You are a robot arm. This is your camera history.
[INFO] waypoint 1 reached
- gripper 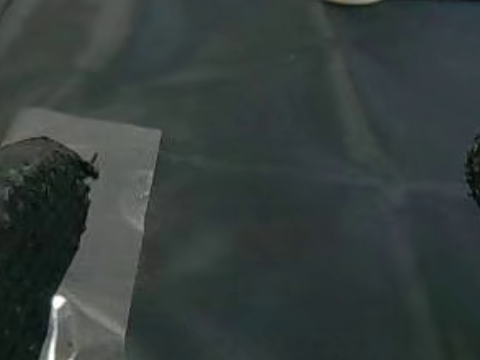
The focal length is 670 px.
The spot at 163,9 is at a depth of 35.4 cm.
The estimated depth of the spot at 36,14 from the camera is 34.2 cm.
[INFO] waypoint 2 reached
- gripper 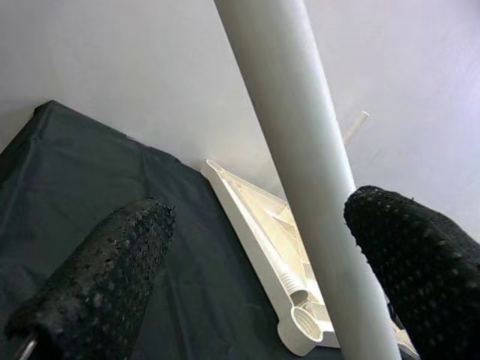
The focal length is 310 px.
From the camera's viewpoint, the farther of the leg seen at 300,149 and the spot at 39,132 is the spot at 39,132.
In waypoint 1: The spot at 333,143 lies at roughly 26.3 cm from the camera.
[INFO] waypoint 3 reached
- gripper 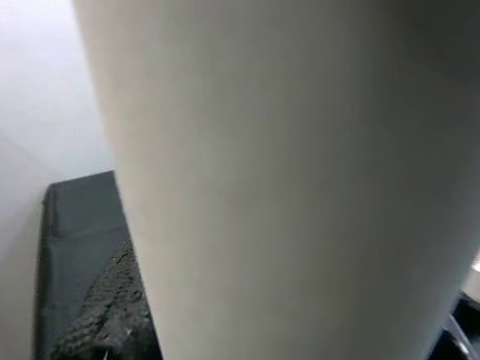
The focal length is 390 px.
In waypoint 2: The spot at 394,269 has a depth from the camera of 7.8 cm.
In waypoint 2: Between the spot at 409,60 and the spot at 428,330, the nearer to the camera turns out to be the spot at 428,330.
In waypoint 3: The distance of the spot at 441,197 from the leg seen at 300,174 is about 2.0 cm.
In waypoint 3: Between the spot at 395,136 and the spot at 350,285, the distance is 2.4 cm.
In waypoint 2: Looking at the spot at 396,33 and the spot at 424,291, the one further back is the spot at 396,33.
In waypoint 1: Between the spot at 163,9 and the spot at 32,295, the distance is 29.5 cm.
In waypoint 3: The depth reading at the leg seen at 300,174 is 5.2 cm.
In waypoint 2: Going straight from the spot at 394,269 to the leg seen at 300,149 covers 6.1 cm.
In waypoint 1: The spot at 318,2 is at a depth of 37.0 cm.
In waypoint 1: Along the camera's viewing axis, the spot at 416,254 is 21.8 cm out.
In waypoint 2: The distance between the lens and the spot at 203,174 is 76.4 cm.
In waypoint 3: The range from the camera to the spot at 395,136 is 5.0 cm.
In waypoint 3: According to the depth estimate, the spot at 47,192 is 60.4 cm from the camera.
